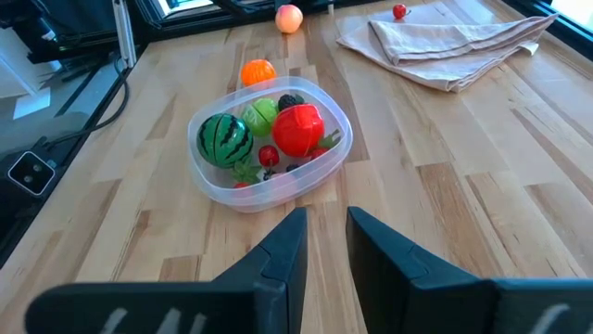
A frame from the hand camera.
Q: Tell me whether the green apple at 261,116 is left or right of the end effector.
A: Left
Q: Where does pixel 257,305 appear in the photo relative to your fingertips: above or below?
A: Below
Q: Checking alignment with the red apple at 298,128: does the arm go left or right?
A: Left
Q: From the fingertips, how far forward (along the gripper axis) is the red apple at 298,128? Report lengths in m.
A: 0.203 m
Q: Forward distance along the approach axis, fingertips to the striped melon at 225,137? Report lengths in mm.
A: 199 mm
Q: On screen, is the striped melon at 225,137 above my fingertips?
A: Yes
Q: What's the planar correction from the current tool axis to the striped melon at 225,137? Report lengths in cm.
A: Left 8.9 cm; down 2.1 cm
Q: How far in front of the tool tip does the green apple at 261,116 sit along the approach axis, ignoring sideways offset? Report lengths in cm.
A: 23.0 cm
